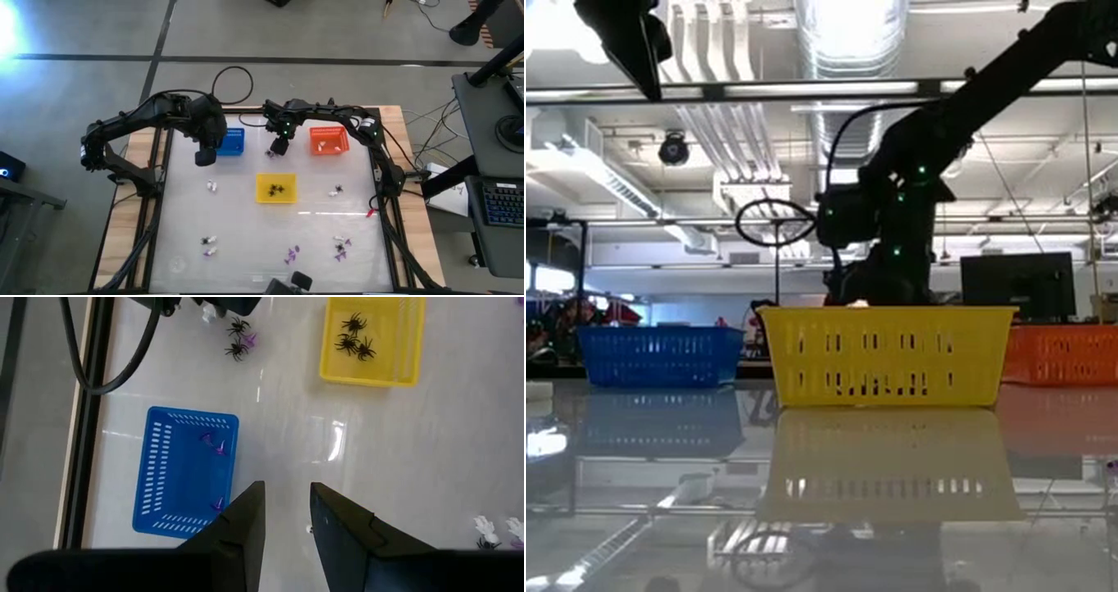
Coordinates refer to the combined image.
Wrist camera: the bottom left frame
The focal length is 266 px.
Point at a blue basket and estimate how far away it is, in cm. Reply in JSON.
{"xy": [160, 477], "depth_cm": 35.8}
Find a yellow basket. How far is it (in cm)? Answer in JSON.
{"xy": [410, 347], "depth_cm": 31.7}
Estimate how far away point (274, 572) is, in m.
0.361
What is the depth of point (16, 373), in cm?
130.3
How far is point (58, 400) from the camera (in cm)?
127.3
